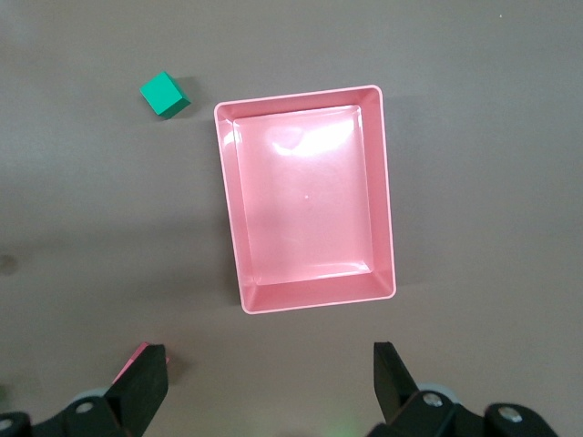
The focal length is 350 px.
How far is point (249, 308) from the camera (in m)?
0.557
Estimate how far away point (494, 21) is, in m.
0.575
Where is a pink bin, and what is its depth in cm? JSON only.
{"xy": [304, 155], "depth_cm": 60.6}
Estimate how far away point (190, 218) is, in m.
0.624
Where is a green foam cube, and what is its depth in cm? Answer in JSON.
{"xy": [162, 91], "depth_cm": 54.0}
